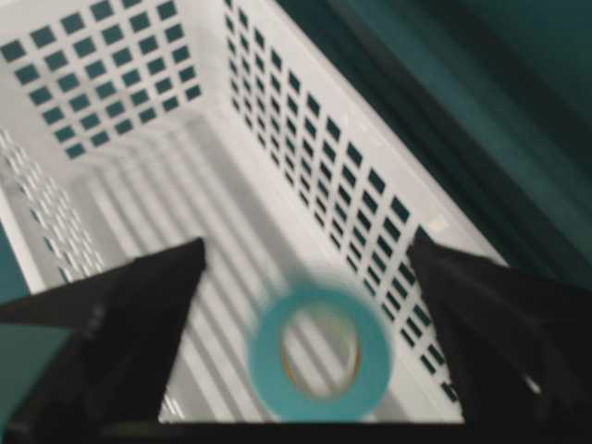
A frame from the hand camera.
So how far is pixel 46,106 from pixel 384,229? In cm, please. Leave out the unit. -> 18.9
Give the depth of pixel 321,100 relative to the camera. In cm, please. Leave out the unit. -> 25.0
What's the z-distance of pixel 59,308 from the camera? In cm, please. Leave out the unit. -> 9.6
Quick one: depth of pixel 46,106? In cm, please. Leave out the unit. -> 31.4
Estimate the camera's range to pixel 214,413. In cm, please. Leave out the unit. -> 29.9
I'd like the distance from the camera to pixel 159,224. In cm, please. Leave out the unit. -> 34.9
